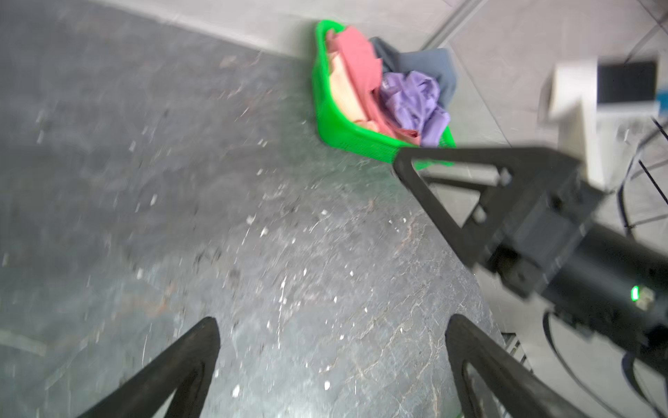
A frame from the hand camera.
| estimated depth of point (110, 24) (centimetres) | 32.6 |
| point (354, 63) depth from viewpoint (centimetres) | 41.3 |
| point (267, 116) camera range (centimetres) | 41.9 |
| direct distance point (564, 28)–point (369, 285) (centimetres) | 61.2 |
